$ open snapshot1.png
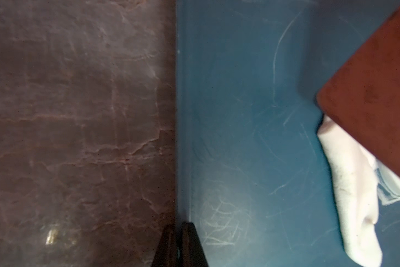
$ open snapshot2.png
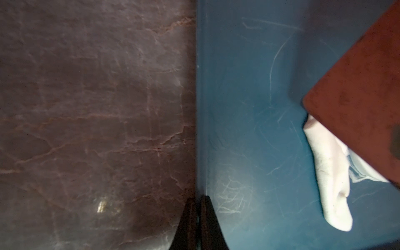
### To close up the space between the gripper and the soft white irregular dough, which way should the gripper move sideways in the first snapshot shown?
Right

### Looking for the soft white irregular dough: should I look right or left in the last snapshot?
Right

